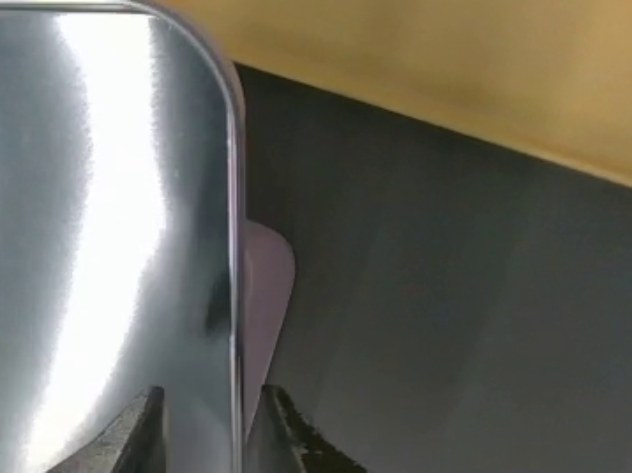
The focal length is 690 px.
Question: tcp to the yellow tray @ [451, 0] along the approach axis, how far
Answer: approximately 19.2 centimeters

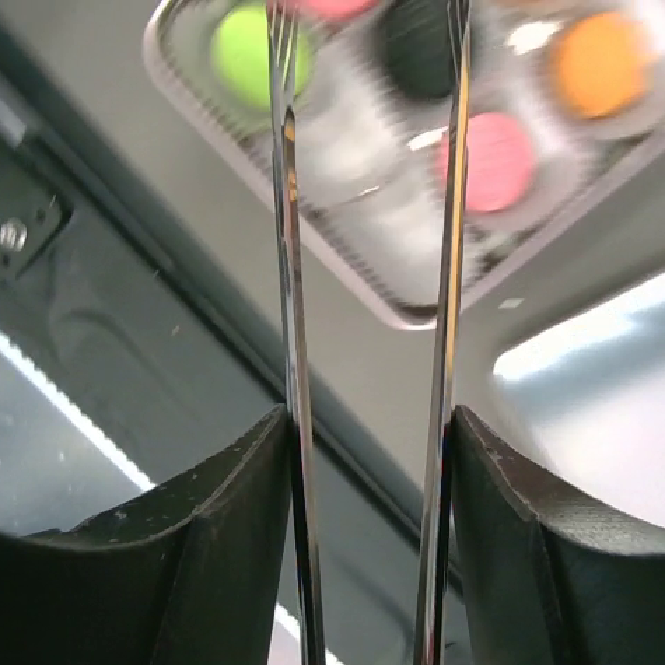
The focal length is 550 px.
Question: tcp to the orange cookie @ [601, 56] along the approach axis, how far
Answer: approximately 16.4 centimeters

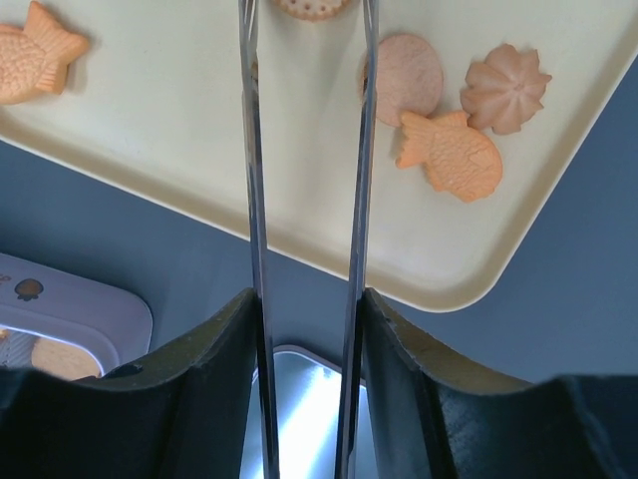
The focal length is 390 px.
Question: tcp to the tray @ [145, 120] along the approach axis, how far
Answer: approximately 10.5 centimeters

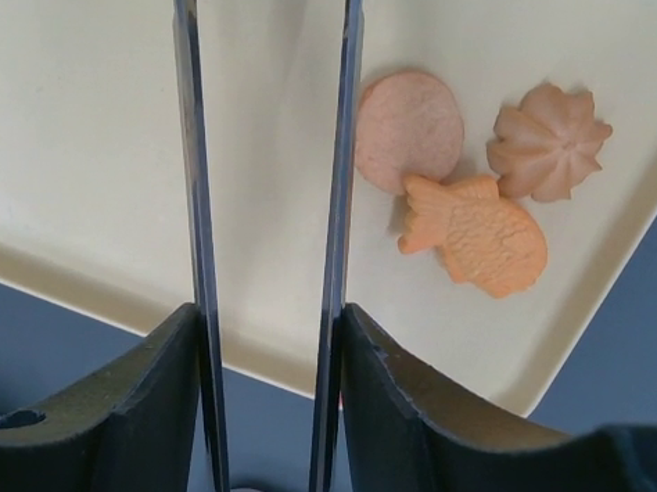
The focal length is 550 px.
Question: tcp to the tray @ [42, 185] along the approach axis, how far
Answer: approximately 6.7 centimeters

